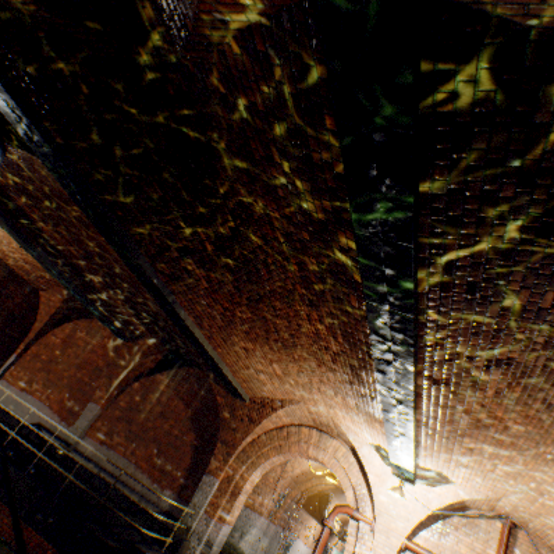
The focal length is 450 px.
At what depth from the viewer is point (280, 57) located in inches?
126

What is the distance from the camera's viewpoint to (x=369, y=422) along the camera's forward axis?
32.9 feet

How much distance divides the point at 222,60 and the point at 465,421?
258 inches

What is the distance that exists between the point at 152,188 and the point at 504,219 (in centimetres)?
472

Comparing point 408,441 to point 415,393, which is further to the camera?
point 408,441

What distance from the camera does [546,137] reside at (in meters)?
2.71

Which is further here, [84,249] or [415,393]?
[84,249]

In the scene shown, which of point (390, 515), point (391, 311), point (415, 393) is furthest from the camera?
point (390, 515)

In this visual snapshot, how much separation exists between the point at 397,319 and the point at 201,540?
11.0m

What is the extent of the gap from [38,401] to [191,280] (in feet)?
38.3

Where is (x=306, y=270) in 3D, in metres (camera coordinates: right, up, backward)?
(0.41, 0.11, -6.02)

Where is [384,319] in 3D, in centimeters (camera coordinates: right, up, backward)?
(126, -47, -521)

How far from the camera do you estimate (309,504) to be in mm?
22513

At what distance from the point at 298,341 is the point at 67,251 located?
21.9 feet

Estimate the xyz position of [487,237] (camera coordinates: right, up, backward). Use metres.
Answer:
(1.79, 0.34, -3.66)

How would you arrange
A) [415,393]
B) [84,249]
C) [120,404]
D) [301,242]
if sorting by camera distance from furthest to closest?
[120,404], [84,249], [415,393], [301,242]

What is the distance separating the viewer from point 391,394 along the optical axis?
7.12m

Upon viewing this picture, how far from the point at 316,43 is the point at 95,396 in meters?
15.9

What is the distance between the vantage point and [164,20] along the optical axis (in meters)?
3.73

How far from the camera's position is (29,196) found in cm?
983

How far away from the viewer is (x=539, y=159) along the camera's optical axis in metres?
2.87

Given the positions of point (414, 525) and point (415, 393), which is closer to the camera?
point (415, 393)

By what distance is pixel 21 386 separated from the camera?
690 inches
